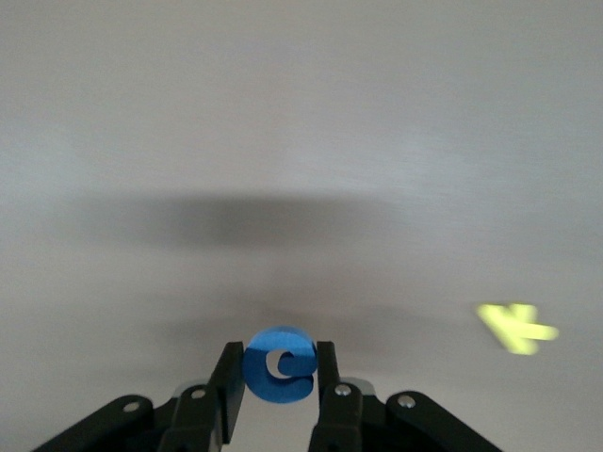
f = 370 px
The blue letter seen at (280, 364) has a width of 3 centimeters.
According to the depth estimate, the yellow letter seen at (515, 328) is 20 centimeters from the camera.
